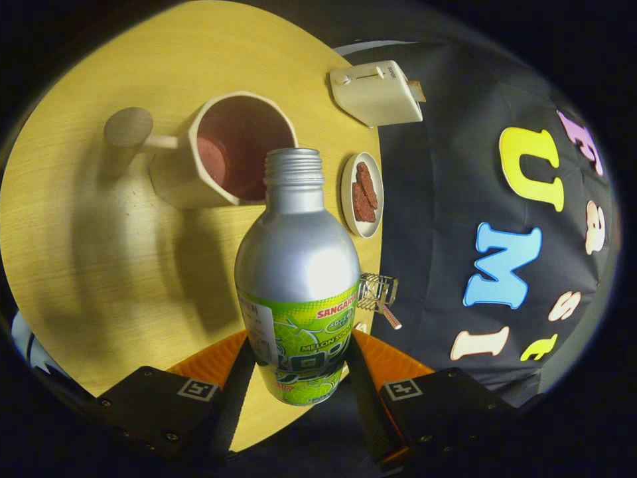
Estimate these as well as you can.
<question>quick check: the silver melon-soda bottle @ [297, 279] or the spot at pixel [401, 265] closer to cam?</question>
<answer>the silver melon-soda bottle @ [297, 279]</answer>
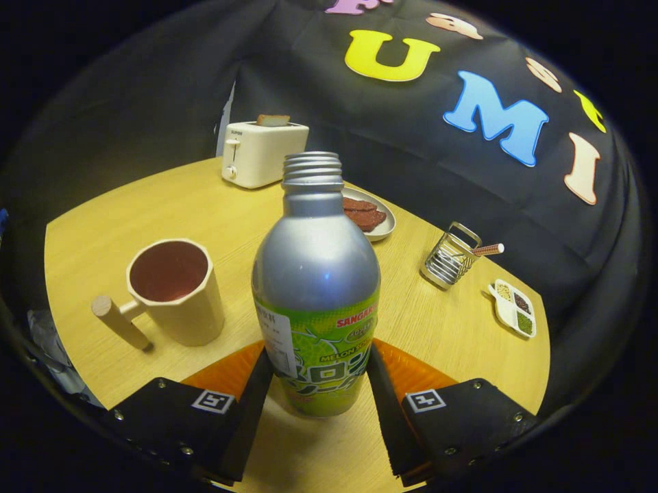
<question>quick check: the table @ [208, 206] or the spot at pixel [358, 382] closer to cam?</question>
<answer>the spot at pixel [358, 382]</answer>
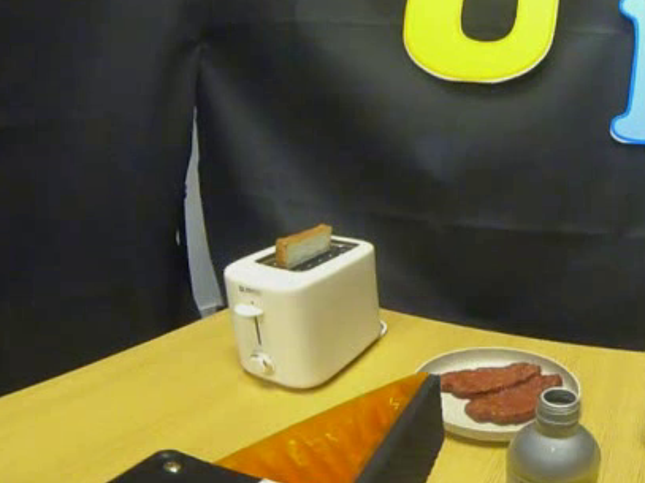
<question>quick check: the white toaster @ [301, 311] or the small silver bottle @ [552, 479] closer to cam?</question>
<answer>the small silver bottle</answer>
